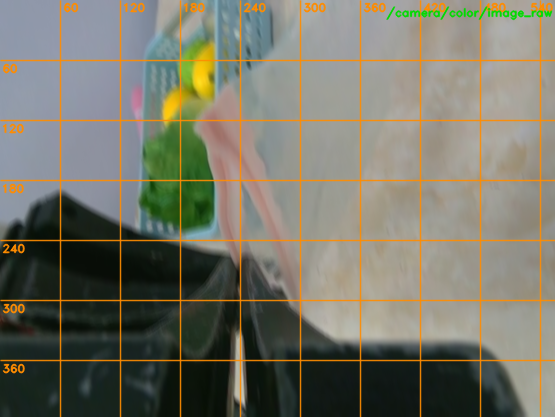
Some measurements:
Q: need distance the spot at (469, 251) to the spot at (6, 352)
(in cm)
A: 27.6
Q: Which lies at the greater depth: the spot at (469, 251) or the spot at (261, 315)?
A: spot at (469, 251)
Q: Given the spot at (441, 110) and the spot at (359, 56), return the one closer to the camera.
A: spot at (441, 110)
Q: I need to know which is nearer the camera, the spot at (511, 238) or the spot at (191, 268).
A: spot at (191, 268)
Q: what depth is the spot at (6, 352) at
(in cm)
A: 3.0
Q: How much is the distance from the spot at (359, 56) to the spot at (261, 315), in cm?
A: 31.4
